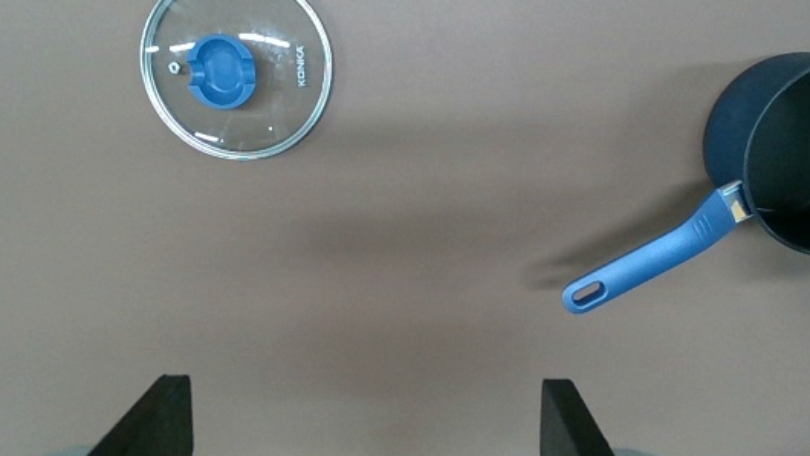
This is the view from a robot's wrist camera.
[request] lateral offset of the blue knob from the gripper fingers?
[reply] Left: 14.4 centimeters.
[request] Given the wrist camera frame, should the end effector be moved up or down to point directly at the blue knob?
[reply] Up.
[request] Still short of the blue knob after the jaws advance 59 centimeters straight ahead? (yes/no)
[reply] No.
